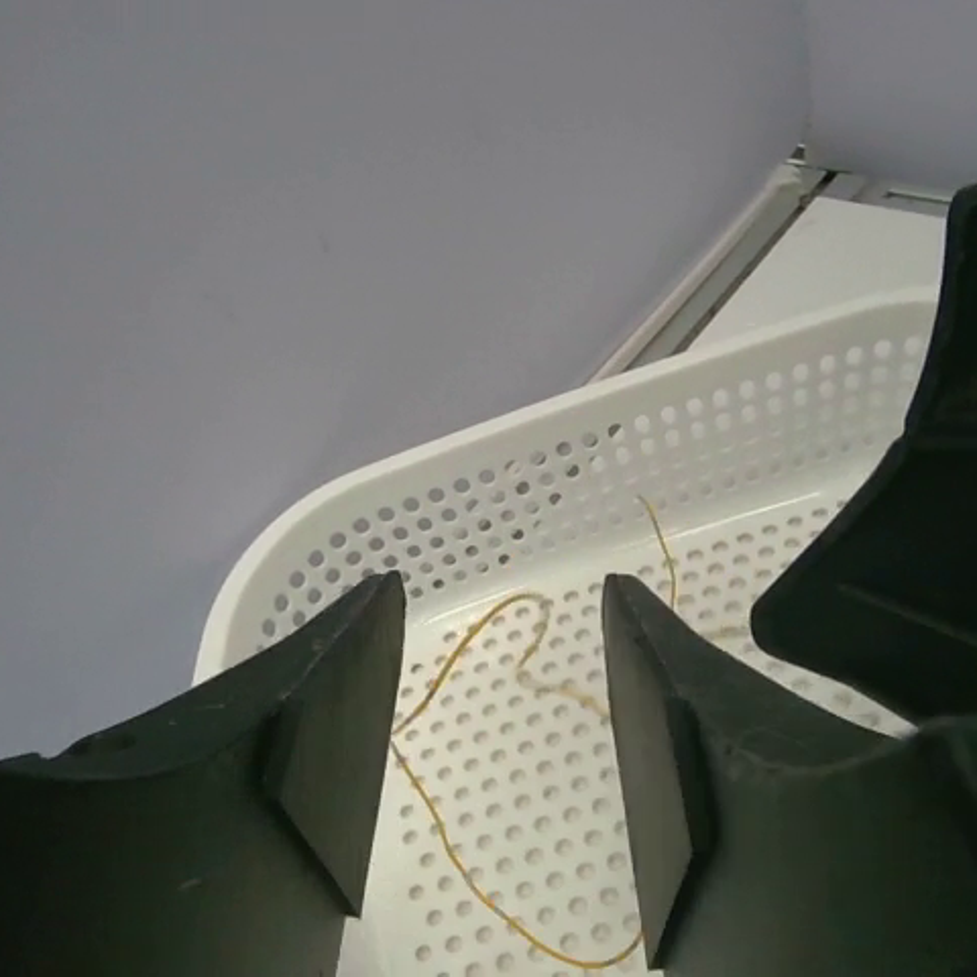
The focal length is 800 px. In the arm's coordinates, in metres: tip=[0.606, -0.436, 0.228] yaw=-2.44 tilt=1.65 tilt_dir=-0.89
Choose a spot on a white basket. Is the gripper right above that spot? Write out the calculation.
White basket: pixel (745, 438)
Where the gripper would land: (656, 902)
Offset right in the picture: about 0.066 m
Offset up in the picture: about 0.173 m
Picture right, in the arm's axes = (cos(yaw), sin(yaw)) = (cos(-2.44), sin(-2.44)) = (-0.764, -0.645)
Picture up, in the arm's axes = (-sin(yaw), cos(yaw)) = (0.645, -0.764)
Move = offset right * picture right + offset up * picture up = 0.066 * (-0.764, -0.645) + 0.173 * (0.645, -0.764) = (0.061, -0.175) m
Goal = tip + move = (0.606, -0.436) + (0.061, -0.175) = (0.667, -0.611) m
Length of the move = sqrt(0.061^2 + (-0.175)^2) = 0.185 m
Lined up (within 0.02 m)? 0.185 >= 0.02, so no
